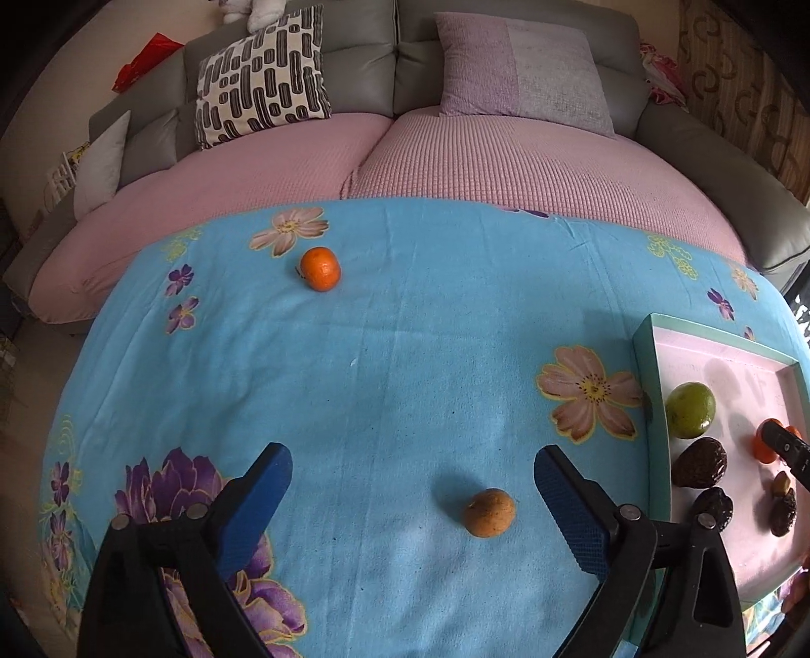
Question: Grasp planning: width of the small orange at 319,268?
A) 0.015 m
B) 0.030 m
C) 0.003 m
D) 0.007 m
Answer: B

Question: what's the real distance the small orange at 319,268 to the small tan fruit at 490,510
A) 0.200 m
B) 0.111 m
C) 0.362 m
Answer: A

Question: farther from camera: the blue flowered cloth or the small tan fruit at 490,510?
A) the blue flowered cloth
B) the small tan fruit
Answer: A

